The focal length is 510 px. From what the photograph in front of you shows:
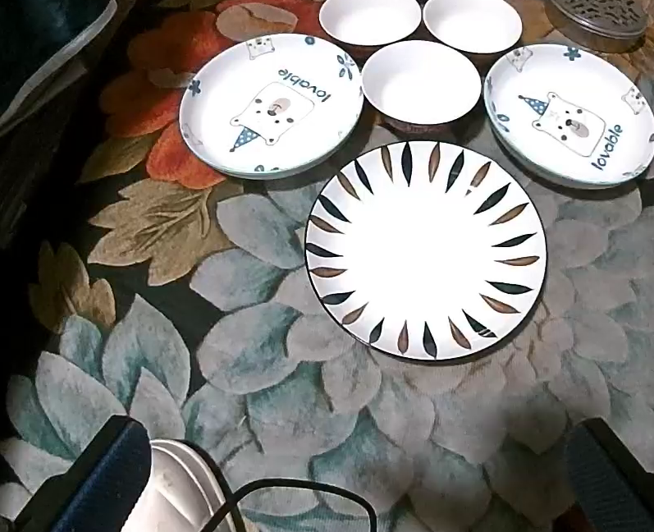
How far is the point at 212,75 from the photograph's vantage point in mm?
513

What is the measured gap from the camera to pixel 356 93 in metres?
0.485

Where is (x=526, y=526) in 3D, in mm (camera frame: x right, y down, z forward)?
(153, 204, 335)

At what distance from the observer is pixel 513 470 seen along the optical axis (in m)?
0.355

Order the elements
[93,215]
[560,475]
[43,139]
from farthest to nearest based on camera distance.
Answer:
[43,139]
[93,215]
[560,475]

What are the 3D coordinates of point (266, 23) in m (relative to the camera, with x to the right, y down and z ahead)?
(-0.080, -0.305, 0.583)

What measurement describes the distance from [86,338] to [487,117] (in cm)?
45.5

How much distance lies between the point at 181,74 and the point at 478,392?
1.569 ft

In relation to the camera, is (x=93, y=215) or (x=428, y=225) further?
(x=93, y=215)

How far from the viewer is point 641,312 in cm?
39.4

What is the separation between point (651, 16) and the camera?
1.800 feet

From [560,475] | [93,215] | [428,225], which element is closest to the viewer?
[560,475]

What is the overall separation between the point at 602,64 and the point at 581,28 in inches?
3.03

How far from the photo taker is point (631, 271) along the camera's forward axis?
16.15 inches

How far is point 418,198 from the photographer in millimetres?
457

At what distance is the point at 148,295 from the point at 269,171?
160mm

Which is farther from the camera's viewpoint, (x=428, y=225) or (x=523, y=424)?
(x=428, y=225)

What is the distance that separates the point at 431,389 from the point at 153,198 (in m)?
0.325

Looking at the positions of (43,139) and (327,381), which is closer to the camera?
(327,381)

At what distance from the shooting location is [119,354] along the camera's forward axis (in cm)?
42.9

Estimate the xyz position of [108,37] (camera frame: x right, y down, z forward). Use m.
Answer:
(-0.304, -0.313, 0.599)

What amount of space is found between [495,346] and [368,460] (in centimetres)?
13.9

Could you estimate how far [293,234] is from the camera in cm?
45.9
